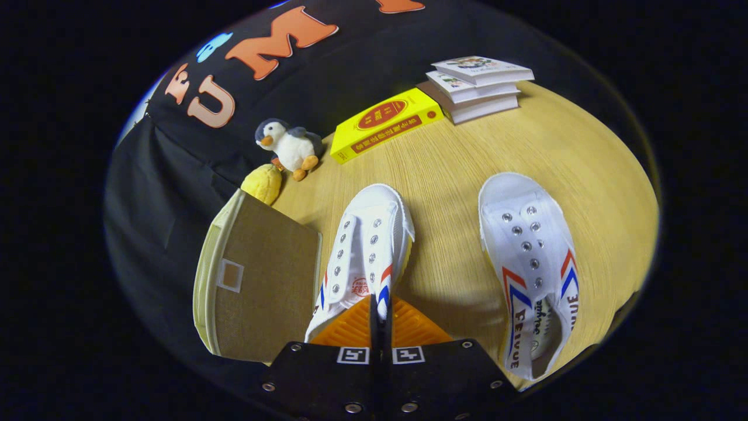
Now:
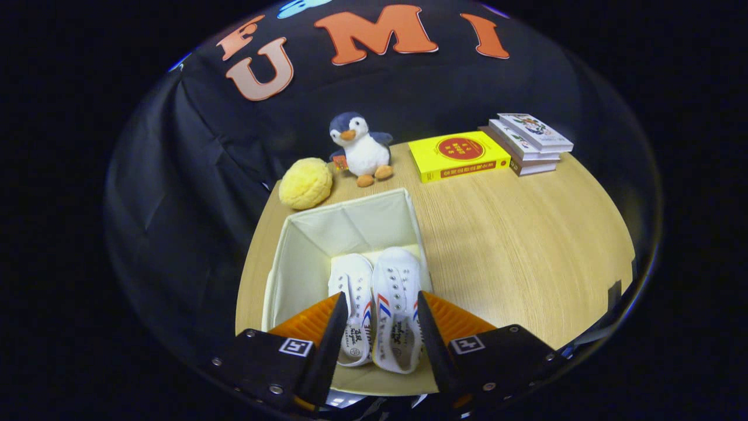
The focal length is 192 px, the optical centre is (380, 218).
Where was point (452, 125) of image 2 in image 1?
[391, 92]
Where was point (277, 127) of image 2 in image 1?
[246, 143]
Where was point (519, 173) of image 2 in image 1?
[454, 121]
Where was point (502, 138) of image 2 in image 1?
[436, 88]
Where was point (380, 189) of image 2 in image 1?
[309, 180]
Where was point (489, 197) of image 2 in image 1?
[402, 163]
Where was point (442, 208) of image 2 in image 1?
[346, 188]
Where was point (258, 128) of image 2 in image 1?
[233, 148]
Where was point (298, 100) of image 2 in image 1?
[249, 117]
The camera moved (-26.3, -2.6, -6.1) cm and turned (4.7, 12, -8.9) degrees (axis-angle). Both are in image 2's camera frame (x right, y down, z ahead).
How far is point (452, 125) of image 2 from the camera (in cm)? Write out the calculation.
In image 1: (391, 92)
Lens distortion: too large to triangulate
Depth ≈ 60.2 cm
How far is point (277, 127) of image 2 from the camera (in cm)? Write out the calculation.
In image 1: (246, 143)
Lens distortion: too large to triangulate
Depth ≈ 61.8 cm
